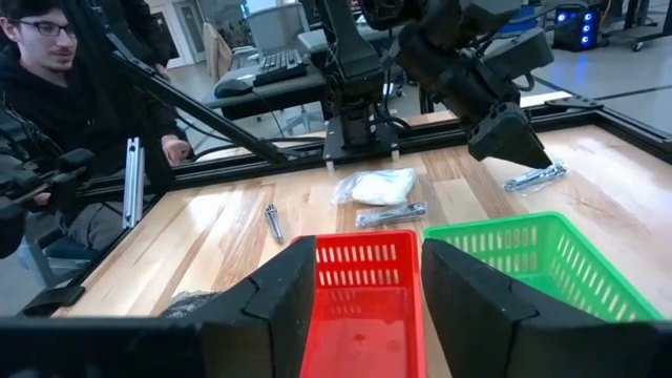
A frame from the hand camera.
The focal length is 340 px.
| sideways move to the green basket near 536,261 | 16 centimeters right. |
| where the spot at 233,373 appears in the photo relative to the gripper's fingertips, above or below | Below. |
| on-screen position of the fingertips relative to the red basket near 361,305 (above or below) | Above. |
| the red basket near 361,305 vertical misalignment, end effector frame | 15 centimeters down. |
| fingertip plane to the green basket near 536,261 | 16 centimeters. |
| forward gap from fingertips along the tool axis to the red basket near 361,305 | 16 centimeters. |
